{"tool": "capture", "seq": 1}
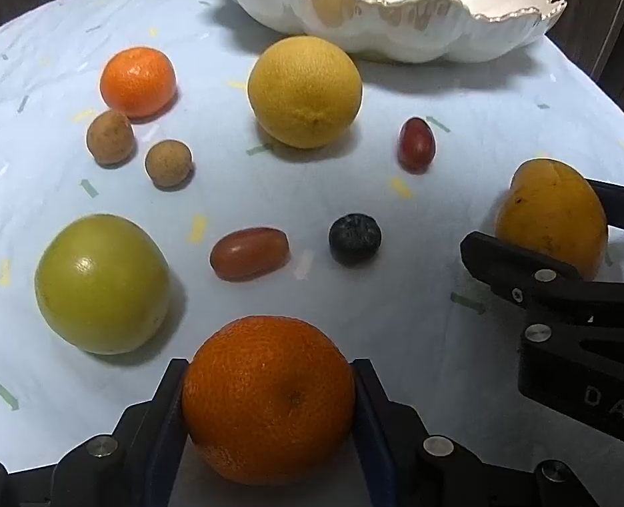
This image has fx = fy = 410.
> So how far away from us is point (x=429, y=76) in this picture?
~9.6 in.
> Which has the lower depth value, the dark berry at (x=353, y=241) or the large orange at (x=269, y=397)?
The large orange.
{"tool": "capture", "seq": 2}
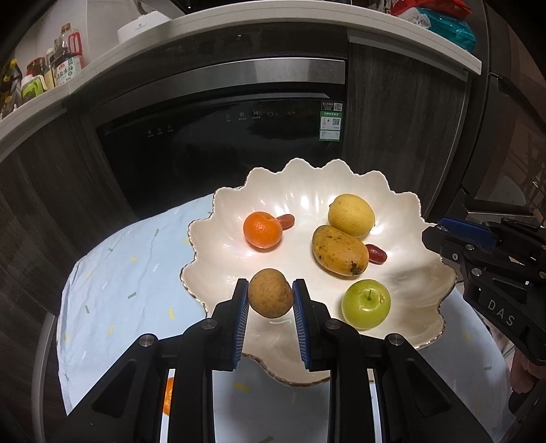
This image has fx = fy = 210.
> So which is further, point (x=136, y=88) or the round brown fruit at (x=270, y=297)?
Point (x=136, y=88).
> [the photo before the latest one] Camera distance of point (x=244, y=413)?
~3.5 in.
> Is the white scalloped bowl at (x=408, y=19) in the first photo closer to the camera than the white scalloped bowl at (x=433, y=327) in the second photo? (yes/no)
No.
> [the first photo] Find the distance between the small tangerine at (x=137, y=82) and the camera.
~7.6 in.
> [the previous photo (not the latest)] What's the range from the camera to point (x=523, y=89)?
~9.6 in.
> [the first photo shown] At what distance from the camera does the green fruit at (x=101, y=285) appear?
~4.3 in.
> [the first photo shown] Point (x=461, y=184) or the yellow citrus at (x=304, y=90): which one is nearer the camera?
The yellow citrus at (x=304, y=90).
